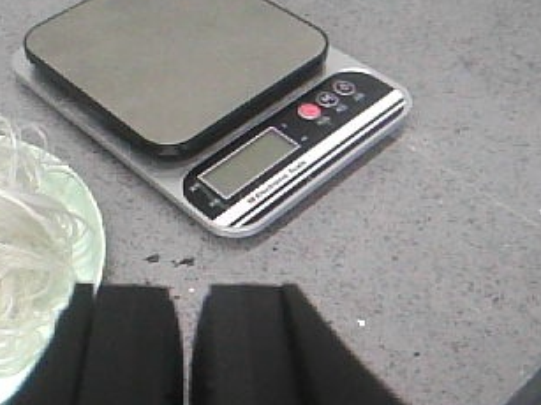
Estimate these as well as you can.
Operator: I need to know if the plate at column 74, row 220 is closer than 31 cm to the camera. (yes/no)
Robot: no
Operator: What's the z-distance of point column 251, row 331 from the camera?
Robot: 10.7 cm
Operator: Estimate, in the real 3D scene, the distance from the plate at column 74, row 220 to point column 490, row 108.
Robot: 24.7 cm
Operator: Of point column 235, row 265 and point column 527, row 108, is the latter farther from the camera? (yes/no)
Robot: yes
Operator: Depth check: which is nearer the camera, point column 309, row 67 or point column 85, row 342?
Robot: point column 85, row 342
Operator: Point column 490, row 108 is how far from the camera?
Robot: 50.9 cm
Operator: distance from point column 235, row 265 to point column 175, row 256?
Robot: 3.0 cm
Operator: Does point column 175, row 256 lie beyond 20 cm of the camera? (yes/no)
Robot: yes
